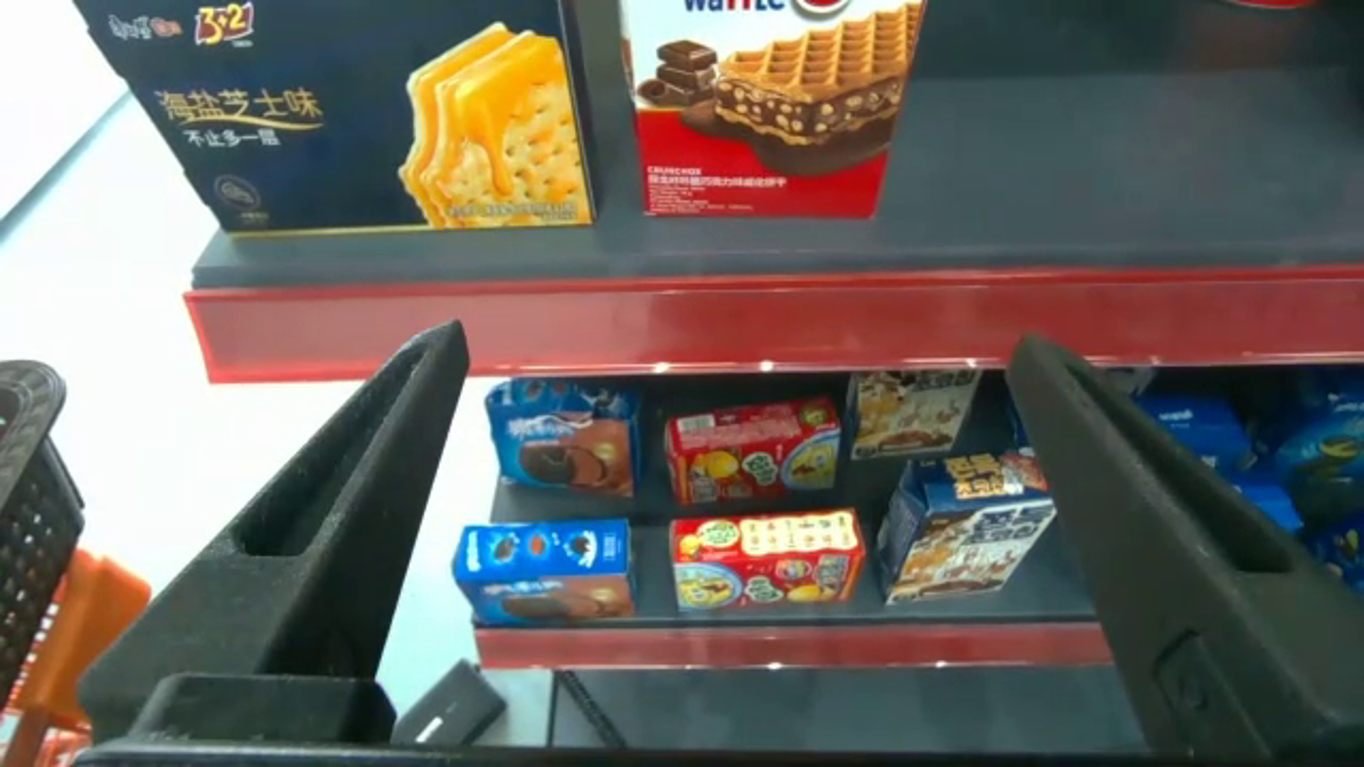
To push the black basket at pixel (45, 482) off the farther of the photo's left and right edges, which side of it do I poke, left or right?
left

If this photo were rotated 180 degrees, which side would the black basket at pixel (45, 482) be on, left or right?
right

